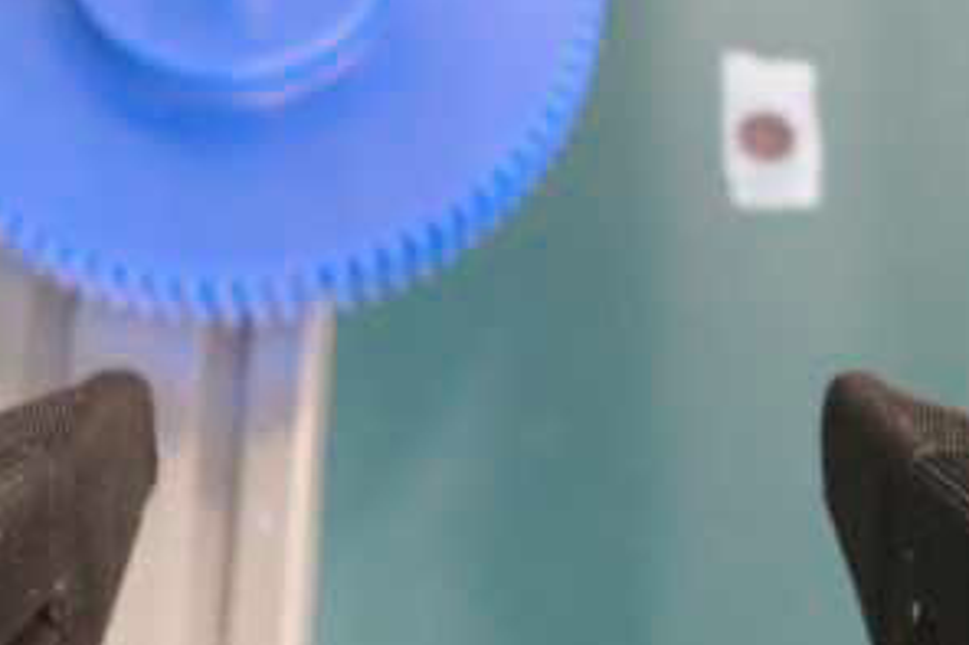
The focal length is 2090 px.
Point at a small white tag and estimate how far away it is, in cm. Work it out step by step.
Position in the image: (770, 93)
Opposite edges: (725, 130), (820, 130)
Size in pixels = 820 - 725 = 95 px
Real size: about 1.8 cm
Distance = focal length * real size / size in pixels = 2090 * 1.8 / 95 = 39.6 cm
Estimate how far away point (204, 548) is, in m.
0.355
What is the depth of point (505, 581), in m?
0.362
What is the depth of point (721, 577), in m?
0.364
